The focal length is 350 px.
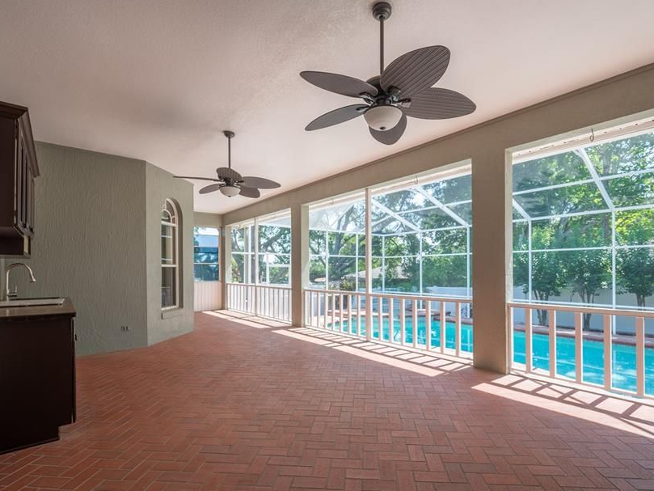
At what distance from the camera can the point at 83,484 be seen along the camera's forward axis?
1881 millimetres

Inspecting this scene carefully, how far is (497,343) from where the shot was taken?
3712 millimetres

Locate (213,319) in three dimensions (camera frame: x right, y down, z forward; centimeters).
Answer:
(-259, 170, 800)

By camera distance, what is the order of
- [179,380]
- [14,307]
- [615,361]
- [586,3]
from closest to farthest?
[586,3]
[14,307]
[179,380]
[615,361]

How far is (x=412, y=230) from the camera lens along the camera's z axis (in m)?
9.47

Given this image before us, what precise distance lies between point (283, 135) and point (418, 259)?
6683 millimetres

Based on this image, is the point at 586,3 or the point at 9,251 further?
the point at 9,251

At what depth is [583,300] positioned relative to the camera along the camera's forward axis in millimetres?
7534

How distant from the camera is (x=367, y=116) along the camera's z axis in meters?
2.17

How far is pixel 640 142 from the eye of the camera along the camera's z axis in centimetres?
602

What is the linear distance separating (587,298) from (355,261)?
6426 millimetres

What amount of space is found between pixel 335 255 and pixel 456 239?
12.3 feet

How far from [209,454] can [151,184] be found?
449cm

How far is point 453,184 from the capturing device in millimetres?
8687

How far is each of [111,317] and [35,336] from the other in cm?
292

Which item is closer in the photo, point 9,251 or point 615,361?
point 9,251

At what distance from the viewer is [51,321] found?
243 cm

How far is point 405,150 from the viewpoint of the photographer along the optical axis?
478 cm

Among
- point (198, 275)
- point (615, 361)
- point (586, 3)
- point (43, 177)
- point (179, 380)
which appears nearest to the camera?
point (586, 3)

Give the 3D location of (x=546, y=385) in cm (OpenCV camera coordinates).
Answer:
(218, 139, 329)

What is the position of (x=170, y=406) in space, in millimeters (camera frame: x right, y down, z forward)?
(-1311, 1366, 2950)

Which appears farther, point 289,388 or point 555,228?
point 555,228

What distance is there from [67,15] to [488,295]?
4236mm
